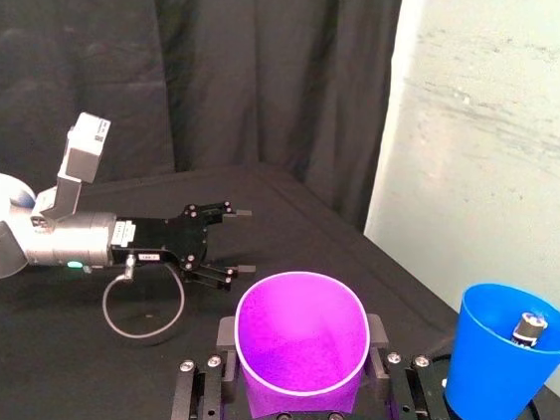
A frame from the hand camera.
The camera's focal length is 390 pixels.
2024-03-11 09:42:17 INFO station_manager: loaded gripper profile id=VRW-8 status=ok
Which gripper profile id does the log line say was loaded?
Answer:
The loaded gripper profile id was VRW-8.
which one closer to camera, point (x=127, y=346) or the blue cup at (x=505, y=363)? Tell me briefly.
Answer:
Going with the blue cup at (x=505, y=363).
Now find how far the purple cup at (x=301, y=346) is from the blue cup at (x=505, y=363). Answer in cm. Roughly is fine. Tell me briefly.
Answer:
13 cm or so.
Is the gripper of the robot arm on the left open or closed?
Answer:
It is open
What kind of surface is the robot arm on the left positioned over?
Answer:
A black cloth-covered surface
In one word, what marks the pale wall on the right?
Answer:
Scuffs
In three-dimensional space, how far apart are point (x=127, y=346) and point (x=120, y=371) in cm? Roughly is fine. Tell me briefly.
Answer:
roughly 3 cm
how far away is point (x=529, y=231) from the camera in this shot
Answer in cm. Roughly is fine. Answer in a sentence.
Answer:
Its depth is about 71 cm.
